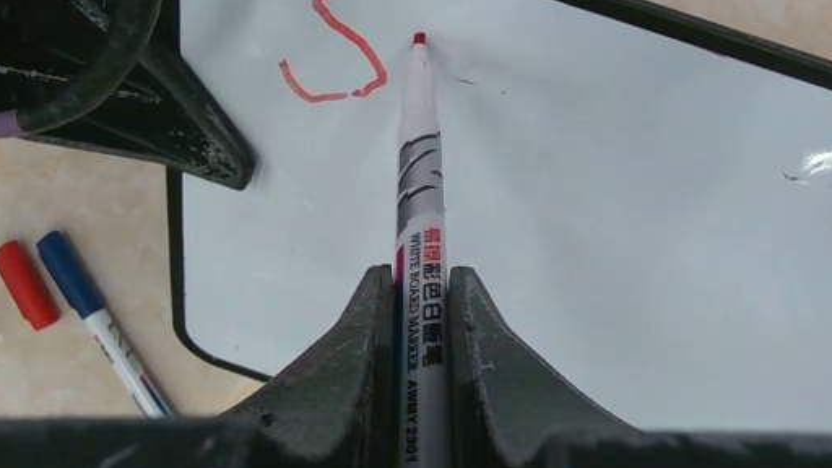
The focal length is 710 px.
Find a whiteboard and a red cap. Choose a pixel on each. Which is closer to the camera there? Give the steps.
Whiteboard: at (774, 259), depth ≈ 21.0 cm
Red cap: at (23, 283), depth ≈ 31.5 cm
Comparison: 21.0 < 31.5
Closer: whiteboard
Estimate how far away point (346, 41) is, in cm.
19.2
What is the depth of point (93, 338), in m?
0.323
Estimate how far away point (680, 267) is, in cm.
21.9
